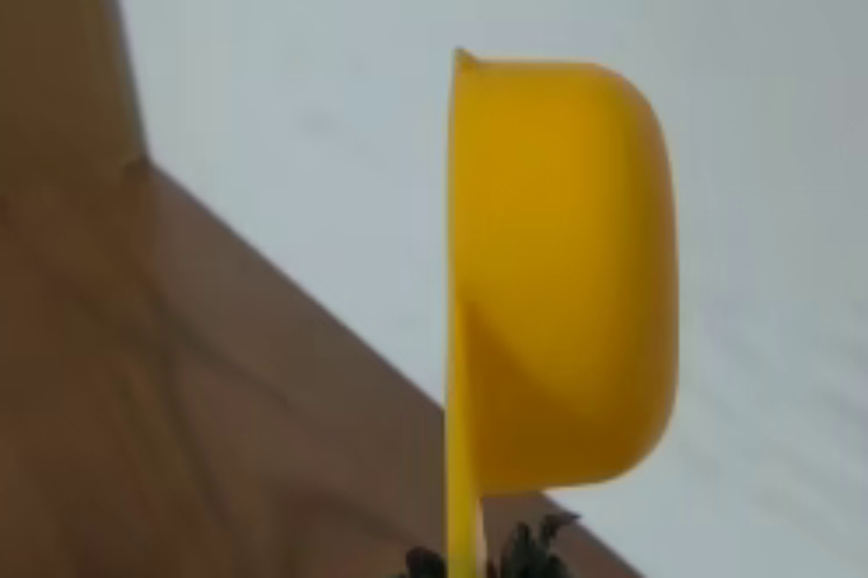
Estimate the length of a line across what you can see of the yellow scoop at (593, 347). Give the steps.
True span ≈ 2.1 cm
Endpoints: (450, 346), (674, 349)
Apparent span = √((674 - 450)² + (349 - 346)²) = 224 px
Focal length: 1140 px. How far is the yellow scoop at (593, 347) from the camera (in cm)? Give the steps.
Depth = focal length · true span / apparent span = 1140 · 2.1 / 224 = 10.7 cm
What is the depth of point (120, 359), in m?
0.714
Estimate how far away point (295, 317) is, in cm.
74.3
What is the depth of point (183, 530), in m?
0.561
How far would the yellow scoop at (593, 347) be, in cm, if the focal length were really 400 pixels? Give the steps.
Depth = focal length · true span / apparent span = 400 · 2.1 / 224 = 3.8 cm
